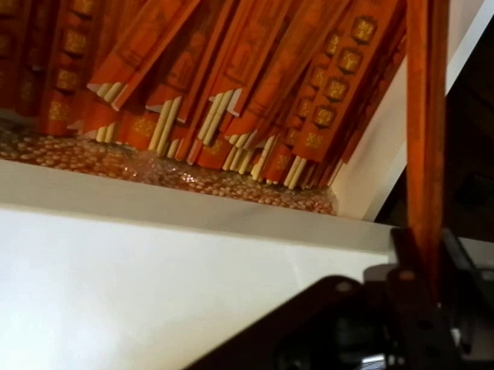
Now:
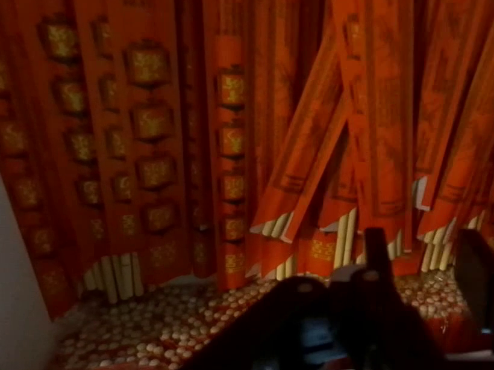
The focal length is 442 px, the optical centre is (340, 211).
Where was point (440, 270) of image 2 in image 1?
[238, 173]
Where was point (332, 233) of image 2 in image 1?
[156, 113]
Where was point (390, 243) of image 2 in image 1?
[202, 135]
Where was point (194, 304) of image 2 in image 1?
[8, 135]
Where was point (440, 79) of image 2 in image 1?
[265, 16]
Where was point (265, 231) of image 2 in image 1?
[99, 92]
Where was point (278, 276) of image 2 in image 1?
[98, 137]
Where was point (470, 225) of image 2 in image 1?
[268, 141]
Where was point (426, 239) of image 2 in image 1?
[231, 140]
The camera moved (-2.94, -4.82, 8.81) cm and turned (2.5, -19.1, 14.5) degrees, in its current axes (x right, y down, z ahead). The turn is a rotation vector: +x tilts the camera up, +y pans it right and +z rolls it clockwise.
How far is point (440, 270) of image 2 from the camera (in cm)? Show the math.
Same point in image 1: (238, 173)
Lens distortion: small
With the camera's turn undone = (238, 173) rotated by (-2.5, 19.1, -14.5) degrees = (382, 201)
Shift in y = 201 - 270 = -69 px
Pixels from centre = 201 - 211 = -10 px
Depth = (focal length * move down - pixels from centre * move ahead) / shift = (442 * (-4.82) - (-10) * 8.81) / (-69) = (-2130.44 - (-88.1)) / (-69) = -2042.34 / (-69) = 29.6 cm
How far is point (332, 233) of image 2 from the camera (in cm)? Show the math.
Same point in image 1: (156, 113)
Lens distortion: small
With the camera's turn undone = (156, 113) rotated by (-2.5, 19.1, -14.5) degrees = (298, 167)
Shift in y = 167 - 233 = -66 px
Pixels from centre = 167 - 211 = -44 px
Depth = (focal length * move down - pixels from centre * move ahead) / shift = (442 * (-4.82) - (-44) * 8.81) / (-66) = (-2130.44 - (-387.64)) / (-66) = -1742.8 / (-66) = 26.4 cm
